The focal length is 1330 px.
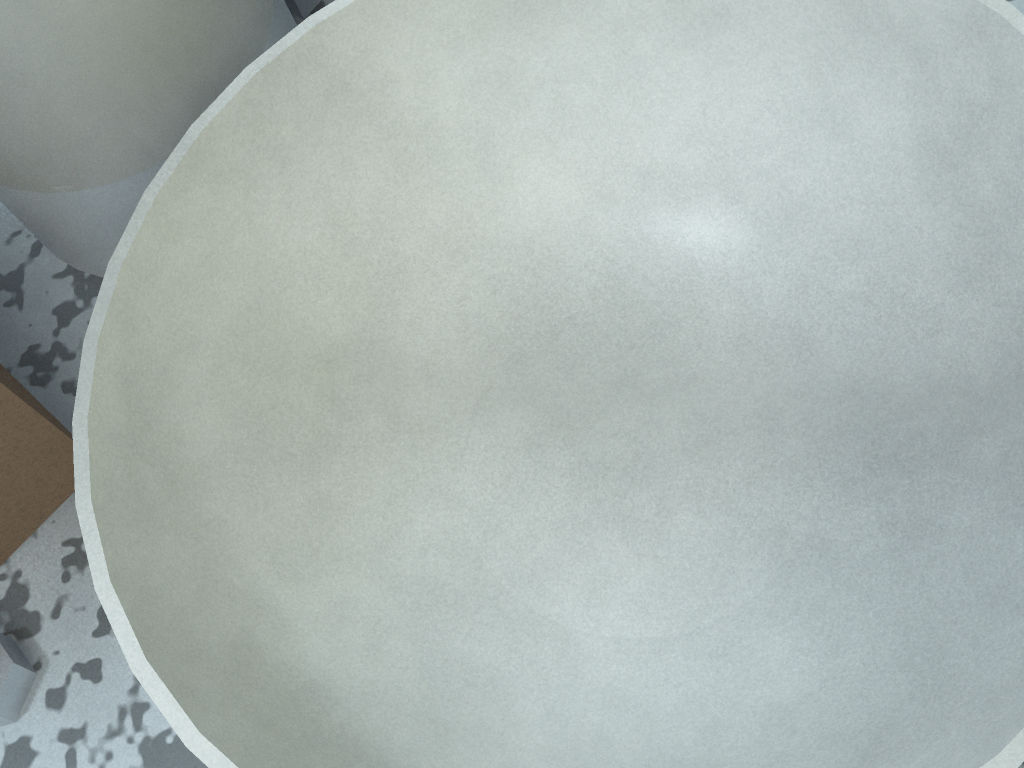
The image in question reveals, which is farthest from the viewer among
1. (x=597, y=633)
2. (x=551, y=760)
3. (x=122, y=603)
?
(x=597, y=633)

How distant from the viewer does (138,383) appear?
0.849 feet

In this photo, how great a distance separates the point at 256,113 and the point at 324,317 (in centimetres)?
4.7

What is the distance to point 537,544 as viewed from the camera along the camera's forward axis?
0.28 m

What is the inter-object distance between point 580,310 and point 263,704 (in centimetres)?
11.6

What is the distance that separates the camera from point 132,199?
30.7 centimetres

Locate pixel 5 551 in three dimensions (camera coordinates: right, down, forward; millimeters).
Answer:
(-117, 39, 307)

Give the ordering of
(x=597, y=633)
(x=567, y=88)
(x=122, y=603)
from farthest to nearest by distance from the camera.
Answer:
(x=567, y=88) > (x=597, y=633) > (x=122, y=603)

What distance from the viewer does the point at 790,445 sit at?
0.28m

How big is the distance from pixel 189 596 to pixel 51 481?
0.252 ft

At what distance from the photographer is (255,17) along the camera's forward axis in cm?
30.3

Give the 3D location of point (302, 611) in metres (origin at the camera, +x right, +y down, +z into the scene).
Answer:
(-0.042, 0.045, 0.263)

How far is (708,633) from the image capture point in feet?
0.87

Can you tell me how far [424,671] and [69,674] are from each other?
0.09 meters

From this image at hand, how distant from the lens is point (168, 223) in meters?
0.27

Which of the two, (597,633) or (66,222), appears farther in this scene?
(66,222)

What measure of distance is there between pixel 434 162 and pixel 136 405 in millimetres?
89

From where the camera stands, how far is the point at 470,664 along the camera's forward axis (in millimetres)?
267

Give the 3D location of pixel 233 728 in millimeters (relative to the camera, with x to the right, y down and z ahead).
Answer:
(-47, 58, 224)

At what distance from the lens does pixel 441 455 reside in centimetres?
29.3

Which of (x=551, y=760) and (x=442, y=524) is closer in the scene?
(x=551, y=760)

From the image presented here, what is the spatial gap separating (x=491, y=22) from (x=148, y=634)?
0.15 m
